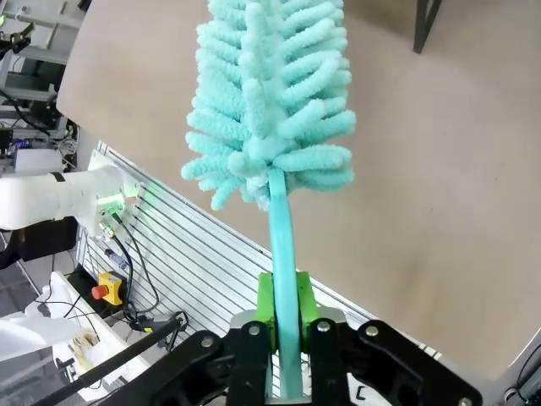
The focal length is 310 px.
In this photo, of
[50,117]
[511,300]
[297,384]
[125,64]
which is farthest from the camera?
[50,117]

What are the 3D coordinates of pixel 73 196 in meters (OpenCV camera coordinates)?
(-0.477, -0.031, 0.627)

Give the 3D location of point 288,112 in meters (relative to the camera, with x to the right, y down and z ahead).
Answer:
(0.008, -0.046, 0.141)

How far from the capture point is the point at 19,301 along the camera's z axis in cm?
262.5

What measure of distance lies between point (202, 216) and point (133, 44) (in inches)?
16.62

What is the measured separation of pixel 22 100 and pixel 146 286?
73.37 inches

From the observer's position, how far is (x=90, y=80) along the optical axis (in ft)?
1.963

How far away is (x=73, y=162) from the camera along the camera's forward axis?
6.544ft

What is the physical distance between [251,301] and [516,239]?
1.788ft

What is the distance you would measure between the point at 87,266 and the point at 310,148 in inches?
39.72

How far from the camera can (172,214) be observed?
2.371 ft

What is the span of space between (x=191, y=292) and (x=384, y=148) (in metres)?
0.573

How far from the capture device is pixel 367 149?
400mm

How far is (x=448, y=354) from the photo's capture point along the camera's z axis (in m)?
0.384

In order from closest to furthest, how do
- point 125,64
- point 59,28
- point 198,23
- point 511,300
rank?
point 511,300, point 198,23, point 125,64, point 59,28

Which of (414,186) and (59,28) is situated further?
(59,28)

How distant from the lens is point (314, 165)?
14.0 centimetres

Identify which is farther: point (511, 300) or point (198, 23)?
point (198, 23)

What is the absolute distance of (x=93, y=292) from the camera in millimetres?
753

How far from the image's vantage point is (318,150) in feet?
0.455

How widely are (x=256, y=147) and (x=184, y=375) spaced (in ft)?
0.327

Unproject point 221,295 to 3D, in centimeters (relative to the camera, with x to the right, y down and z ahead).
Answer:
(-11.9, 20.5, 69.8)

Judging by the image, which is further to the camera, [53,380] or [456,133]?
[53,380]
